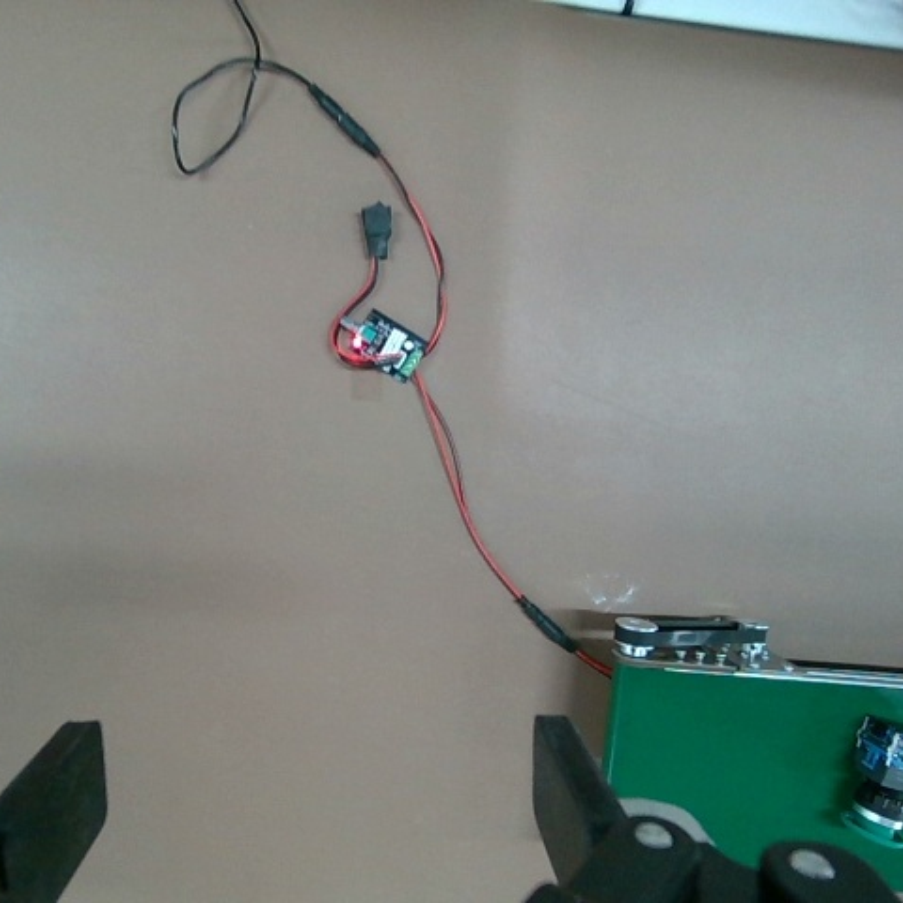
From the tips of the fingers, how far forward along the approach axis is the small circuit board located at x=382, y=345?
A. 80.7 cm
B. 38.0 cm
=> B. 38.0 cm
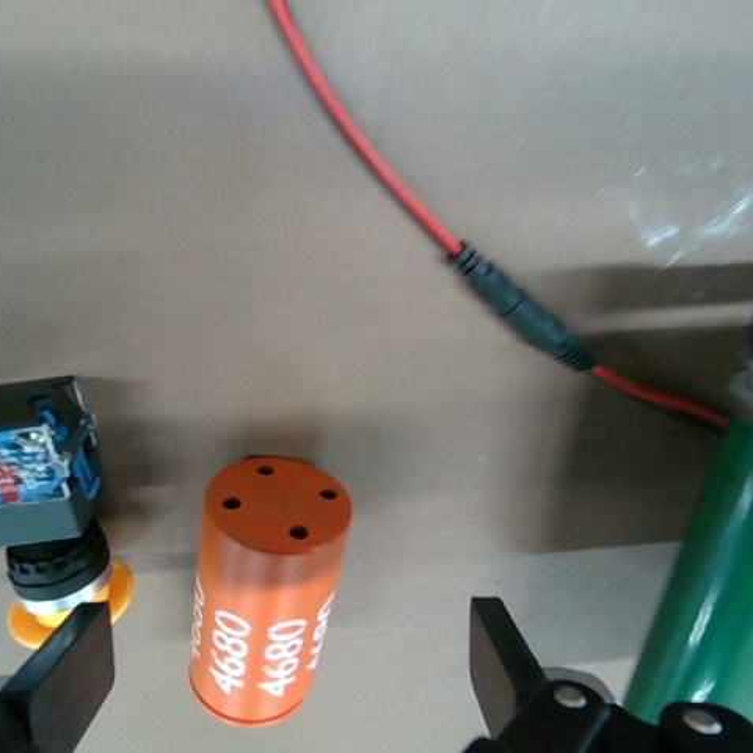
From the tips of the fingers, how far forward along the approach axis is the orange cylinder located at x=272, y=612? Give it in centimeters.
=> 1.4 cm
